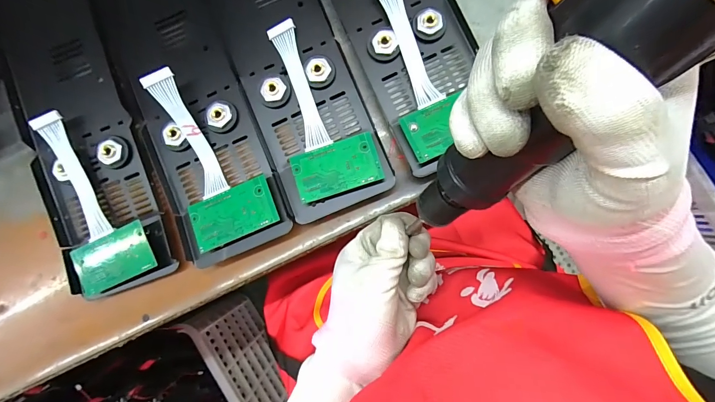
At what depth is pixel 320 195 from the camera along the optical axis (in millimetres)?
285

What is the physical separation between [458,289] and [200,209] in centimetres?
23.7

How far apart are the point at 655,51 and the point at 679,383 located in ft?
0.56

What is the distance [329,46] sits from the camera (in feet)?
1.00

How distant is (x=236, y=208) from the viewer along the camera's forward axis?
289 mm

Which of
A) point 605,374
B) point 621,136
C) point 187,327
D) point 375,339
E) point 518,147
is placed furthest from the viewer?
point 187,327

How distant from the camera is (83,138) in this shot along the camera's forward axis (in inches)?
12.03

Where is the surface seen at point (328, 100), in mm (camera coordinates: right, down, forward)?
(-27, -92, 304)

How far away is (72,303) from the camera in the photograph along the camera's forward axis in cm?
30.5

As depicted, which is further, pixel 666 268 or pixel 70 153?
pixel 70 153

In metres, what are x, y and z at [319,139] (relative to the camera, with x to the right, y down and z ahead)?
(-0.034, -0.055, 0.297)

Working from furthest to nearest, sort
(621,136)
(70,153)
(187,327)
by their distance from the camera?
(187,327), (70,153), (621,136)

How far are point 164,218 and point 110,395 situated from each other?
564 millimetres

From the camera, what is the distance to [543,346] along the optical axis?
189 mm

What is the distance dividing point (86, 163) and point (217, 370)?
612 mm

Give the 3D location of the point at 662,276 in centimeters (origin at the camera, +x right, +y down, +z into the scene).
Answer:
(16.0, 4.0, 18.1)

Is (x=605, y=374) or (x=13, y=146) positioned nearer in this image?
(x=605, y=374)

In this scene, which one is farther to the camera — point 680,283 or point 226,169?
point 226,169

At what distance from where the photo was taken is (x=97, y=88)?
307mm

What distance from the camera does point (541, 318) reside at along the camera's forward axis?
204 millimetres

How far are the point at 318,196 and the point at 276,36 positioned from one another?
15.1cm

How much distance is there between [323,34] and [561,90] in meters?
0.26

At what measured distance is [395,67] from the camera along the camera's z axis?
0.989 feet
